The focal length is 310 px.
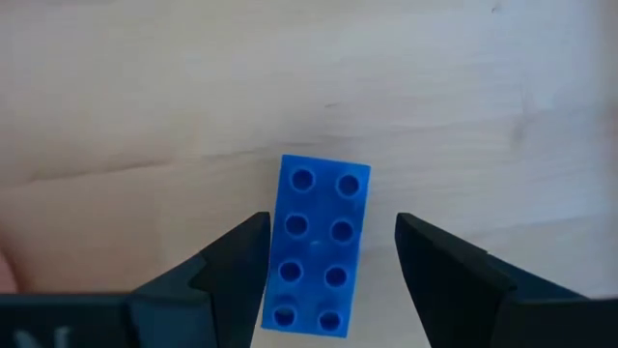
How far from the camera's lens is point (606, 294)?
0.413 feet

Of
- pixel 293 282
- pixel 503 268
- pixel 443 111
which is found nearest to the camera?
pixel 503 268

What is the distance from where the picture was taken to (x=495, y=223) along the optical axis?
12.4 centimetres

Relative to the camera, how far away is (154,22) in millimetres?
118

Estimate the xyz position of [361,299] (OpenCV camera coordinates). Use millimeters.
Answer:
(22, 51, 125)

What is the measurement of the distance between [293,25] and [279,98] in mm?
28

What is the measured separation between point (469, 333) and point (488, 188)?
73 millimetres

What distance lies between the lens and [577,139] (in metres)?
0.12

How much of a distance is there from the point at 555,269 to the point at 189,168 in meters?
0.15

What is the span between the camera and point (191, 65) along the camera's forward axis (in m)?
0.12

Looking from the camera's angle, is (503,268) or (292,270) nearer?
(503,268)

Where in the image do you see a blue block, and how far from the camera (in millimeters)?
(319,246), 103 millimeters

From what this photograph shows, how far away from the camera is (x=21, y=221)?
0.12 meters

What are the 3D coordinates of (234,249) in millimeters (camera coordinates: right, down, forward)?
(-17, 18, 74)

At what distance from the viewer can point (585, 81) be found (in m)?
0.12

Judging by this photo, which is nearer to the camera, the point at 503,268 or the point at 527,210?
the point at 503,268

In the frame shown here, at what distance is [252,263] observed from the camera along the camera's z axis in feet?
0.26

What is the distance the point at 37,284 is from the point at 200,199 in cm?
7.1
